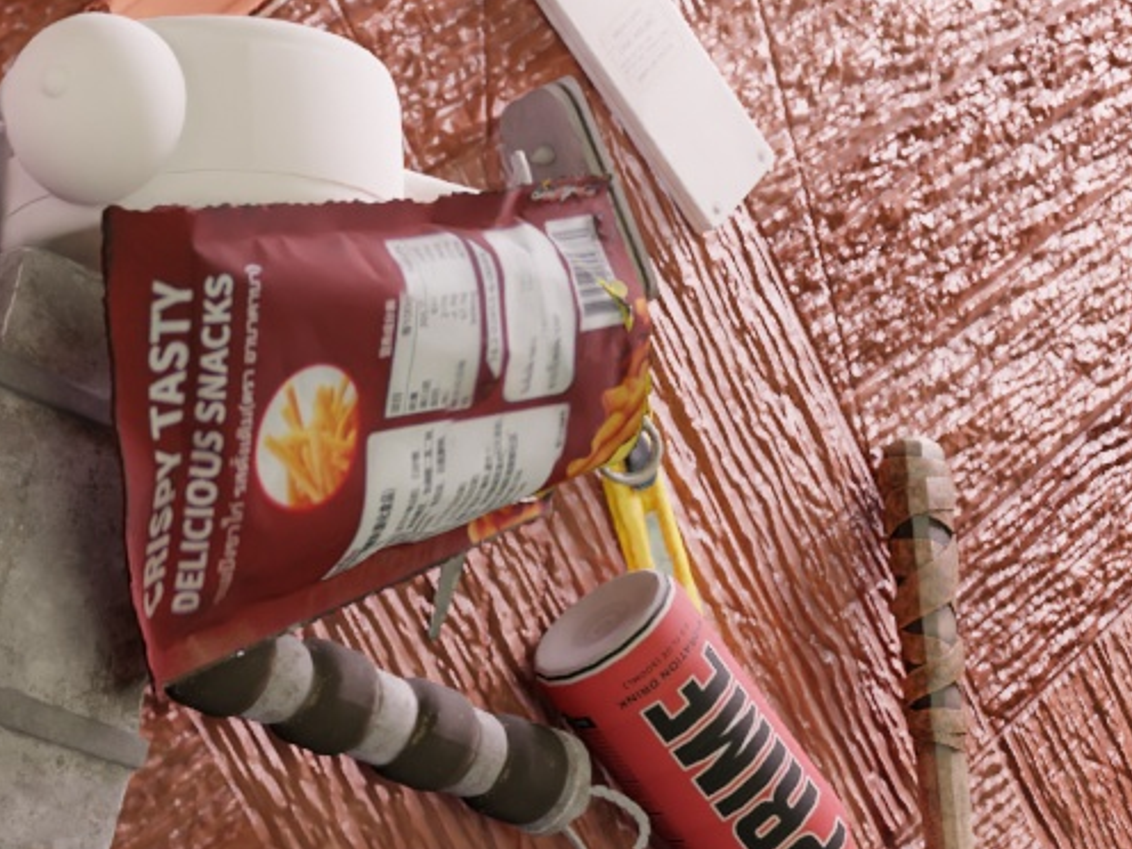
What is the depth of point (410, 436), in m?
0.581
